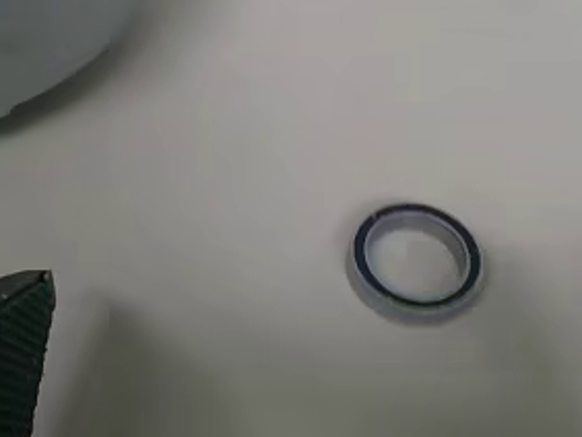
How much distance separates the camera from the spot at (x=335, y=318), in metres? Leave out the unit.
0.116
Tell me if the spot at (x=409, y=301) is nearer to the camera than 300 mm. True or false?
true
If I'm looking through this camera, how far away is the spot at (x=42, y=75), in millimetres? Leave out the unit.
128
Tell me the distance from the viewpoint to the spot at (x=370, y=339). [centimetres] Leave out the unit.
11.5
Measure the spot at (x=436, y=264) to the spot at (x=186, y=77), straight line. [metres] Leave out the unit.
0.054
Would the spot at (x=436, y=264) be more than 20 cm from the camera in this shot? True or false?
false
